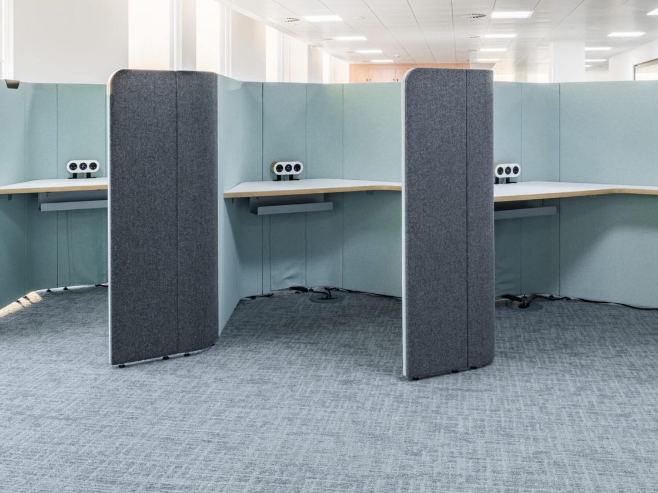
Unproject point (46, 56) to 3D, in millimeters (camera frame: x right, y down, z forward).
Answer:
(-2398, -1624, 6083)

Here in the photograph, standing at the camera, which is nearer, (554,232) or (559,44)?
(554,232)

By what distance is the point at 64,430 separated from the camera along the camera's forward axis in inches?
97.1

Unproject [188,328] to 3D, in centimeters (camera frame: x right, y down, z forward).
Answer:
(-64, 38, 328)

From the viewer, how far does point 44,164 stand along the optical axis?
4483 millimetres

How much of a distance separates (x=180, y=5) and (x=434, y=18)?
164 inches

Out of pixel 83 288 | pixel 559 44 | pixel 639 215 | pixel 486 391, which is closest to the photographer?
pixel 486 391

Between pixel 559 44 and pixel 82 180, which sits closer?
pixel 82 180

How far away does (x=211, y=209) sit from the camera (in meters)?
3.26

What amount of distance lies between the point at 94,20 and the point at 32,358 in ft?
14.6

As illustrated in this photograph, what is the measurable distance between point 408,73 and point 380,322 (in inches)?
61.4

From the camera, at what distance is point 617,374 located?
293cm

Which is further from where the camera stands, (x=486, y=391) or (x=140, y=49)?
(x=140, y=49)

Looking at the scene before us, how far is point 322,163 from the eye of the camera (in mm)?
4283

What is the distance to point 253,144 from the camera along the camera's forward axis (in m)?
4.15

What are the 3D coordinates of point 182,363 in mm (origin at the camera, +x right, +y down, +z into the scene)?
(-650, 521, 3185)

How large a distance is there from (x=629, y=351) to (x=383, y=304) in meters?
1.52

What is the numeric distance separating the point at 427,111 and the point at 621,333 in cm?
165

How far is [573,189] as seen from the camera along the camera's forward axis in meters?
3.68

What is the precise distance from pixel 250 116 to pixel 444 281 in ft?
5.70

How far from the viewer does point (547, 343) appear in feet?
11.1

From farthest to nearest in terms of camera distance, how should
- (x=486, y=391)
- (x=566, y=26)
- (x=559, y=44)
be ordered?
(x=559, y=44) > (x=566, y=26) > (x=486, y=391)

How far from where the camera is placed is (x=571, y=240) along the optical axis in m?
4.20
